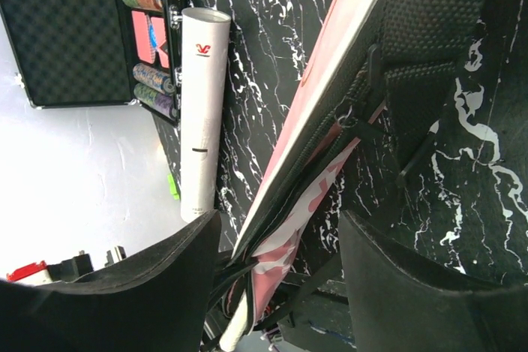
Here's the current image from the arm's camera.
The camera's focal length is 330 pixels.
Q1. How far ahead along the tool axis is the white cylinder at 205,22 from the TCP?
A) 349 mm
B) 597 mm
A1. A) 349 mm

Q2. Report the distance the black strap at 331,269 lies ahead of the fingertips along the gripper's heading.
A) 113 mm
B) 23 mm
C) 67 mm
D) 40 mm
A2. A) 113 mm

Q3. Tell me whether the black strap at 331,269 is left or right of the end effector.
A) right
B) left
A3. A) right

